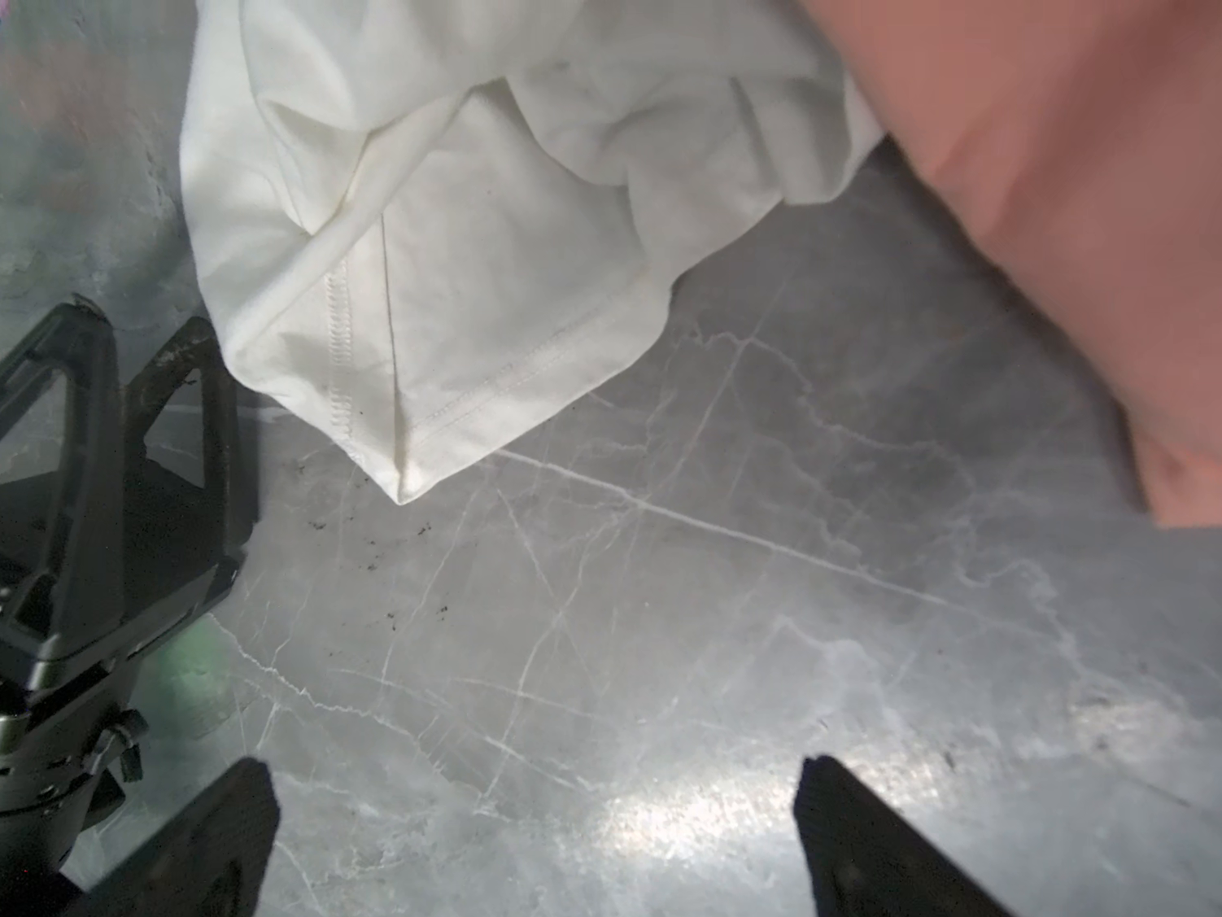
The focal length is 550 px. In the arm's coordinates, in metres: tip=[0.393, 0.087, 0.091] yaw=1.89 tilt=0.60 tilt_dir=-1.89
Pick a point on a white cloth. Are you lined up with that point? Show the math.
White cloth: at (466, 174)
Going straight down, the gripper lands at: (650, 627)
Error right in the image ≈ -0.056 m
Error up in the image ≈ 0.124 m
Image right, in the arm's axes = (cos(yaw), sin(yaw)) = (cos(1.89), sin(1.89)) = (-0.314, 0.949)
Image up, in the arm's axes = (-sin(yaw), cos(yaw)) = (-0.949, -0.314)
Move = error right × image right + error up × image up = -0.056 × (-0.314, 0.949) + 0.124 × (-0.949, -0.314) = (-0.100, -0.092) m
Target = tip + move = (0.393, 0.087) + (-0.100, -0.092) = (0.293, -0.005) m
Length of the move = √((-0.100)² + (-0.092)²) = 0.136 m
Lined up (within 0.02 m)? 0.136 ≥ 0.02, so no
